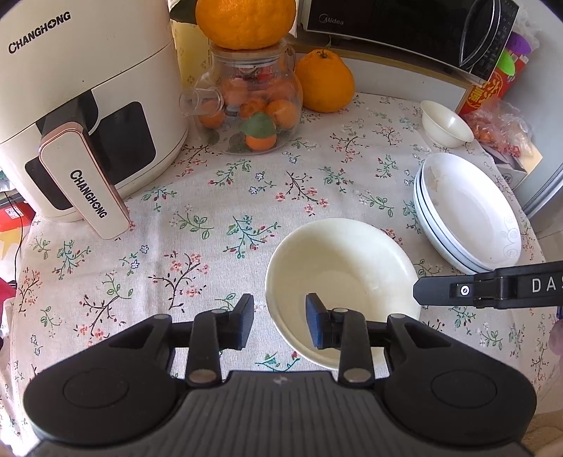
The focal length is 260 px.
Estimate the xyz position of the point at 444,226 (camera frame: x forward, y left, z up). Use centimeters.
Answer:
(21.9, -16.2, 1.2)

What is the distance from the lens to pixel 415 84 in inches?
17.03

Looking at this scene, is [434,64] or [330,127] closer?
[330,127]

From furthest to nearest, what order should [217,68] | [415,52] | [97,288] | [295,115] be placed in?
[415,52] → [295,115] → [217,68] → [97,288]

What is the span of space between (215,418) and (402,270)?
0.569 feet

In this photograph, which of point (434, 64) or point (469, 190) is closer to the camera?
point (469, 190)

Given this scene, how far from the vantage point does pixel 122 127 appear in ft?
0.61

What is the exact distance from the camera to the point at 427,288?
0.16 m

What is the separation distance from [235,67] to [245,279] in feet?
0.68

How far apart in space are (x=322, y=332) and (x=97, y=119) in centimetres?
22.4

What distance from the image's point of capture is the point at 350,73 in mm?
321

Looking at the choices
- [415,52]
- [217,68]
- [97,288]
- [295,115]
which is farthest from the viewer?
[415,52]

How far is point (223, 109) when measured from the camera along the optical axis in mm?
248

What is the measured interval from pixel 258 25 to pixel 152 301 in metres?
0.26

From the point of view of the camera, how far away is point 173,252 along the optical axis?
0.747ft

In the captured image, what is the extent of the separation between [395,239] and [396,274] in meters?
0.09

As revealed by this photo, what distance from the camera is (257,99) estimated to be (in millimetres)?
256

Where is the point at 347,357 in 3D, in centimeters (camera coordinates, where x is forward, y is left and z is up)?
(6.7, -1.9, -3.4)

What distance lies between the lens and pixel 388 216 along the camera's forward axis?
274 mm

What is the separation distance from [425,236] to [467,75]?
0.52 m

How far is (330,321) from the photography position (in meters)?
0.10

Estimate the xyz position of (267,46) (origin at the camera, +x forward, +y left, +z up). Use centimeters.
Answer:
(20.4, 1.1, 18.6)

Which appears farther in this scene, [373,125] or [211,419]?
[373,125]
